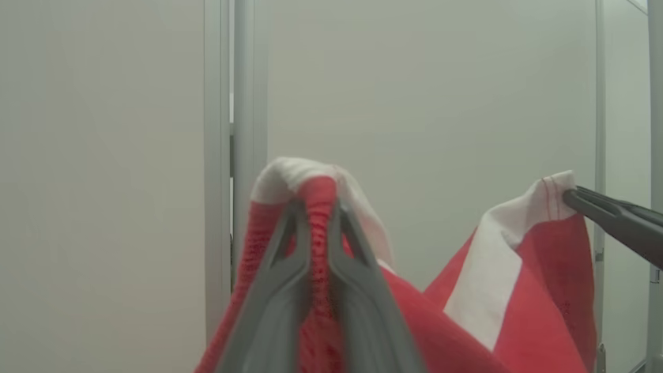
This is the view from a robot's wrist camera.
Q1. I want to know how far point column 58, row 172 is from point column 355, row 135. (in inches)
A1. About 14.0 in

Q2. If you measured straight from point column 186, row 352 to point column 256, row 25 with a ruler, what would you get? (in inches)
A2. About 14.8 in

Q3. What's the distance to point column 421, row 165 from the camera position? (in inches)
A3. About 25.4 in

Q4. What's the distance to point column 186, row 352 from the camera position? (in inches)
A4. About 15.6 in

